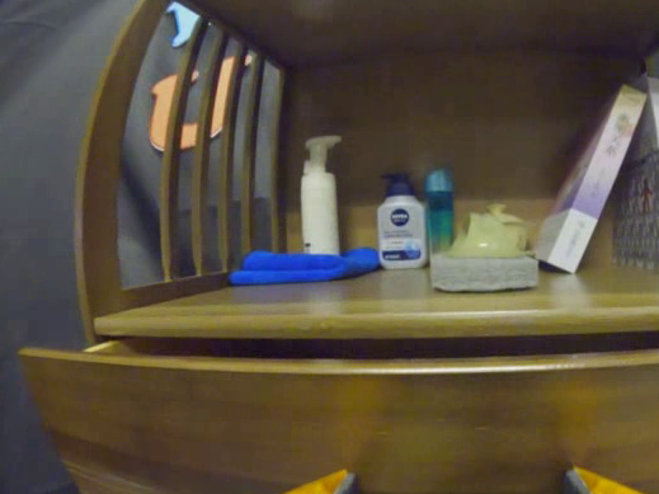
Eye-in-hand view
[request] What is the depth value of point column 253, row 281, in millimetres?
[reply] 444 millimetres.
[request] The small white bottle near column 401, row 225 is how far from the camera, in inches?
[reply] 20.3 inches.
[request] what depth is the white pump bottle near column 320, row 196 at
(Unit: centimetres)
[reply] 51.4 centimetres.
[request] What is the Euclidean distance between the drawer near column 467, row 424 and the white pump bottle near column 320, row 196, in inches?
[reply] 16.4 inches.
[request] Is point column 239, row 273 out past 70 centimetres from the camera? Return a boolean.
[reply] False
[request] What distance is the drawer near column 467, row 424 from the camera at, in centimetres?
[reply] 12.9 centimetres.
